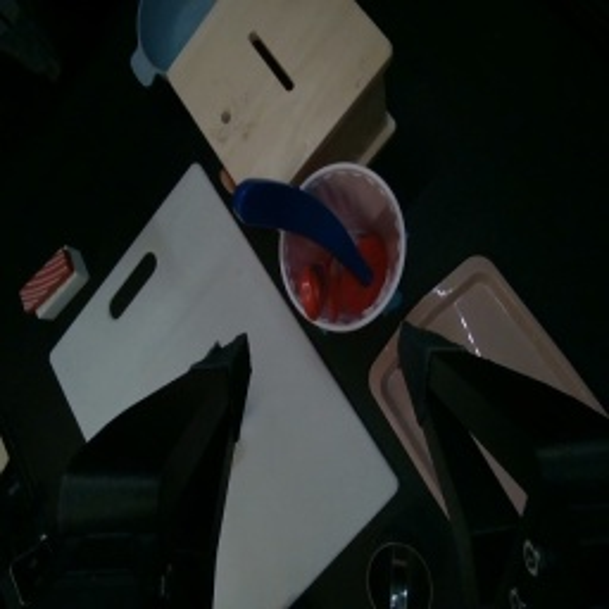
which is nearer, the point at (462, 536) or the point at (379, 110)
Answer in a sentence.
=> The point at (462, 536) sits closer.
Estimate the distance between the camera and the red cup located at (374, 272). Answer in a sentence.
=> The depth is 35.8 cm.
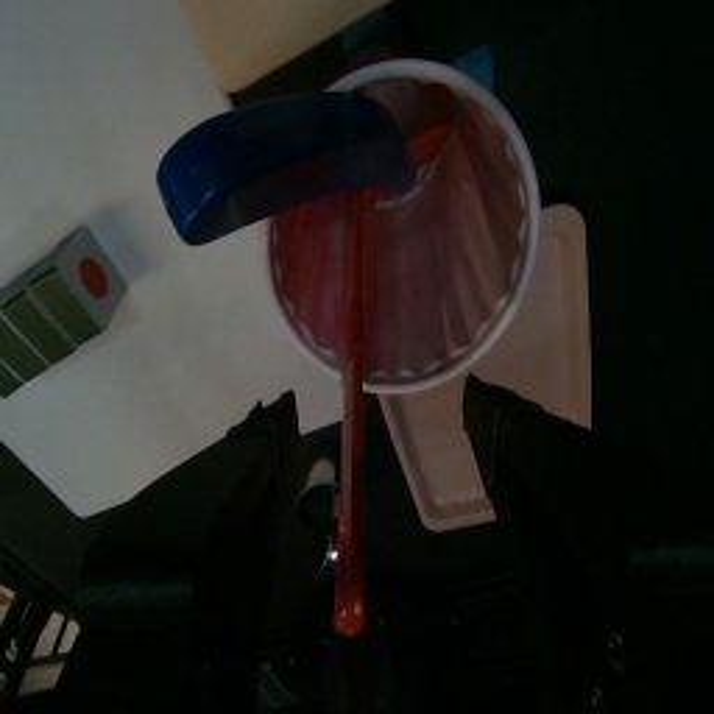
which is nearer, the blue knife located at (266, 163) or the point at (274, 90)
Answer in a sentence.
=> The blue knife located at (266, 163) sits closer.
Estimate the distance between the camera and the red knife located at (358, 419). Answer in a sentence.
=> The depth is 14.7 cm.
